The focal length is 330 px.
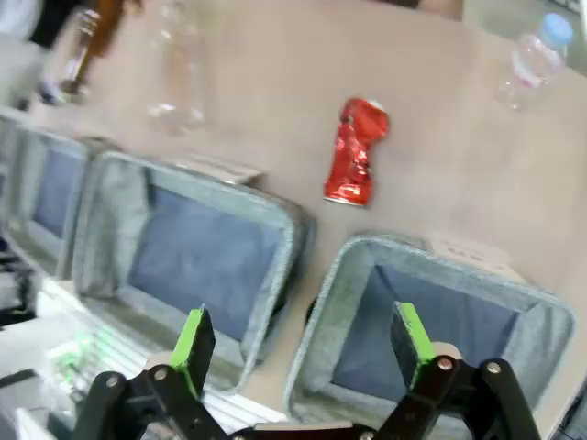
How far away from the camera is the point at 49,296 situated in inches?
28.72

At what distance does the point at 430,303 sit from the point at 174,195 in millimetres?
372

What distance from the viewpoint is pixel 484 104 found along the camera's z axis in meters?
0.358

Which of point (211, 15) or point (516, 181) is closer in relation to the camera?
point (516, 181)

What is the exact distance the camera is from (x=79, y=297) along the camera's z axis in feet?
1.324

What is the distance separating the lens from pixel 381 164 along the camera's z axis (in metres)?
0.393

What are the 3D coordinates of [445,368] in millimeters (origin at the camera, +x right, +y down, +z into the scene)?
(51, 48, 96)

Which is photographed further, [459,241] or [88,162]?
[88,162]

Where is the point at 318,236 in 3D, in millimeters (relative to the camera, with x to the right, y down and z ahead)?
(31, 13, 411)

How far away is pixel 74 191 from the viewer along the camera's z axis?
415 mm

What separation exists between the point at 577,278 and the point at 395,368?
276 mm

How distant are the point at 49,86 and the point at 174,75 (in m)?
0.398

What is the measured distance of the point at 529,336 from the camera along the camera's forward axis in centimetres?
32.1

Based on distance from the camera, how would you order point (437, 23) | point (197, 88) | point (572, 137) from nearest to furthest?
point (572, 137) < point (437, 23) < point (197, 88)

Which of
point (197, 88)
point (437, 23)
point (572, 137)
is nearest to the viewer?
point (572, 137)

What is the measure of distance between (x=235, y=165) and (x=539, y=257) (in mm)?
419

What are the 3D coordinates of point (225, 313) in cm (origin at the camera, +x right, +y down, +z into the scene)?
(-9.4, 11.9, 43.5)

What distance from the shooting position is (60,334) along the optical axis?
0.647 metres

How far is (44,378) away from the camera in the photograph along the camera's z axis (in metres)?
0.615

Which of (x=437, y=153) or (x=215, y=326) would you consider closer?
(x=437, y=153)

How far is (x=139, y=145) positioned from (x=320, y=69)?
0.306 meters

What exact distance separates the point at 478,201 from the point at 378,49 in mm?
240

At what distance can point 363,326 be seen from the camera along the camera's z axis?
0.382m
